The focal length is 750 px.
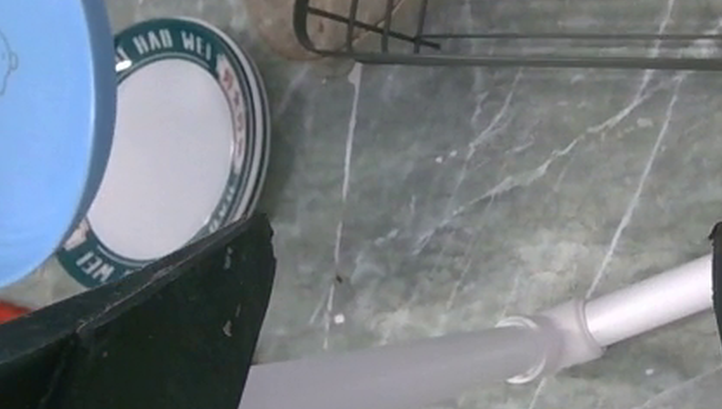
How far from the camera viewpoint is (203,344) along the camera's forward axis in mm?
125

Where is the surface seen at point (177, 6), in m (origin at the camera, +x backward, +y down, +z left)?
(-0.626, -0.159, 0.143)

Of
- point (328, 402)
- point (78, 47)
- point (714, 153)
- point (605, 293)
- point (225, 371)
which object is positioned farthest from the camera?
point (605, 293)

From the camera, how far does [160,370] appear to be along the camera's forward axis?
0.369 ft

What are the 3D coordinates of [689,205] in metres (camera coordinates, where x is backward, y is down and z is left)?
(-0.383, 0.002, -0.177)

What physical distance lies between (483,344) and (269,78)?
0.979 feet

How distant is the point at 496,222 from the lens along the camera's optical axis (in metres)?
0.448

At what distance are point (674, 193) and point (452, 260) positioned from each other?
0.141 metres

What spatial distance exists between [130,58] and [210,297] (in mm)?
514

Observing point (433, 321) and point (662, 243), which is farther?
point (433, 321)

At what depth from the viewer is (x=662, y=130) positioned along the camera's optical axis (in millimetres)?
395

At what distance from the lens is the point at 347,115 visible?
0.519 metres

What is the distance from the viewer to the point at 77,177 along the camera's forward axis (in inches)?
13.05

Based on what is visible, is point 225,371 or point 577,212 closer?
point 225,371

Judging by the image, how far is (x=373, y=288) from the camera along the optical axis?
1.615 ft

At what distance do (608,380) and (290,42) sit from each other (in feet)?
1.050

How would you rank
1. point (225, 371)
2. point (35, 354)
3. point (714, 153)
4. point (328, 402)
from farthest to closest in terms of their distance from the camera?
1. point (714, 153)
2. point (328, 402)
3. point (225, 371)
4. point (35, 354)

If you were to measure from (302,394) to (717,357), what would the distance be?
0.244 metres

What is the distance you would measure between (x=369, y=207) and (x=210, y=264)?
37.5 cm

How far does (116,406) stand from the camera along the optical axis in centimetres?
10.2

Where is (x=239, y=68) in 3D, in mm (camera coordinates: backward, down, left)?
(-531, -93, 80)

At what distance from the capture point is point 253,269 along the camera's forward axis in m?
0.146

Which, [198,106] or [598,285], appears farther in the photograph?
[198,106]
